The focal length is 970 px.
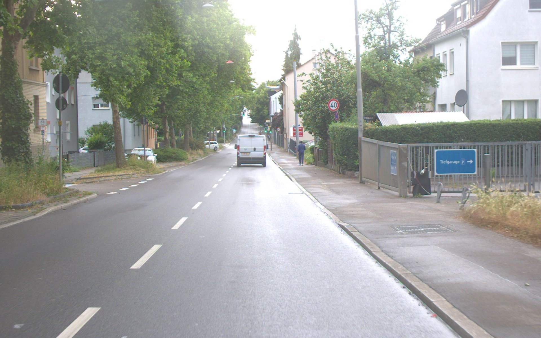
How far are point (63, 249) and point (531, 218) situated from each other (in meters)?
7.32

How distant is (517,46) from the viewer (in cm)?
4789

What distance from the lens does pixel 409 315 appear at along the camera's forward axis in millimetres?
9173

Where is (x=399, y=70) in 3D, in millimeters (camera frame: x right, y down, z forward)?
(6296, -4525, 46275)

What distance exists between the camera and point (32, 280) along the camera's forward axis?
1134 cm

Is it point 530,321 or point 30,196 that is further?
point 30,196

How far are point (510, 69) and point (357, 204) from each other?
80.8 feet

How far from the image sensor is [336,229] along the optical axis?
18462mm

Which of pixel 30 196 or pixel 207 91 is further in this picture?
pixel 207 91

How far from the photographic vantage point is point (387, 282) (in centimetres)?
1141

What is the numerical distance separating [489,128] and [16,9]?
21491mm

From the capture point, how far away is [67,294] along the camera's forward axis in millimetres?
10274

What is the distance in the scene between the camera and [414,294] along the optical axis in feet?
34.4

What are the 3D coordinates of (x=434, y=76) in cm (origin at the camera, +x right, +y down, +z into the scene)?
(852, -454, 4948)

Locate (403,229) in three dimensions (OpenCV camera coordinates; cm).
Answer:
(242, 114, 1734)

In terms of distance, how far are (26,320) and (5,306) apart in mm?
872

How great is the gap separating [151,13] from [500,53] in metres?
17.3

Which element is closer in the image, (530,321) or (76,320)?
(530,321)

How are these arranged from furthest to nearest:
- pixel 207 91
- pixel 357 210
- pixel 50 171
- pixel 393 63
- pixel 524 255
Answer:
pixel 207 91, pixel 393 63, pixel 50 171, pixel 357 210, pixel 524 255

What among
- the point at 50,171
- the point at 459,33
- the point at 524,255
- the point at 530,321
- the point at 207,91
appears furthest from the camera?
the point at 207,91

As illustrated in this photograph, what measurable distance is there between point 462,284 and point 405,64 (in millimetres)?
36861

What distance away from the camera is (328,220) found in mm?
20737

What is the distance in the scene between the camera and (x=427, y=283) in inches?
422
